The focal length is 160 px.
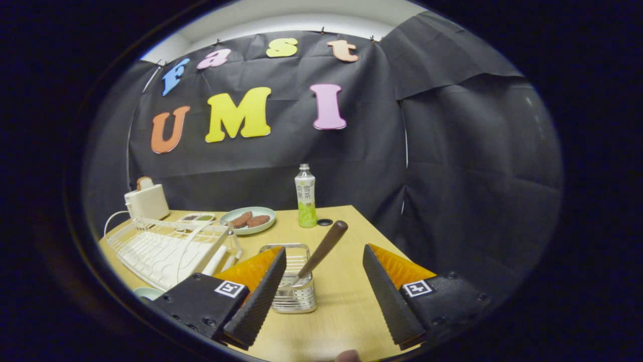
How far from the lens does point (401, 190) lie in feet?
2.792

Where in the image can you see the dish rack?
(166, 249)

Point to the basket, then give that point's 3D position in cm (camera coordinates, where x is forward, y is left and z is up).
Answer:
(296, 286), at (14.6, 3.4, -13.3)

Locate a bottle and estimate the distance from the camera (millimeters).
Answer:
(305, 197), 476 millimeters

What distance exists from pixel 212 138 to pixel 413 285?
0.928 m

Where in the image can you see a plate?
[145, 292]

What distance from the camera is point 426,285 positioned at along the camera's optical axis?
0.193ft

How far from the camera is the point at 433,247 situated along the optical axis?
59.3 centimetres

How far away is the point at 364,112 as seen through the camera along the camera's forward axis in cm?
77.2

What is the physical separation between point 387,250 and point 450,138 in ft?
1.873

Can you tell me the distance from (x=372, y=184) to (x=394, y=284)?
79.2 cm

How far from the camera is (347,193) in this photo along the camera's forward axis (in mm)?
831

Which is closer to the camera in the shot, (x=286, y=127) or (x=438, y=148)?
(x=438, y=148)

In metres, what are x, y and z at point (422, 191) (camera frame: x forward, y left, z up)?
(0.701, -0.479, -0.038)

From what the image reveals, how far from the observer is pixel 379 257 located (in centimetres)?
11.3

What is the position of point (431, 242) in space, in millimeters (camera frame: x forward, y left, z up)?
(613, -513, -320)

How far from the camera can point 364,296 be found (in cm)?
19.8

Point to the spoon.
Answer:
[321, 251]

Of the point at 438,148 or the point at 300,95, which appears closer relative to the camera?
the point at 438,148

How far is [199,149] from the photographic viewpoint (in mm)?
634

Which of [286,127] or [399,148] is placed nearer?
[286,127]

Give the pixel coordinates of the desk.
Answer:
(346, 306)

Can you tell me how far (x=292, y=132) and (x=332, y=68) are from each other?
0.522 m
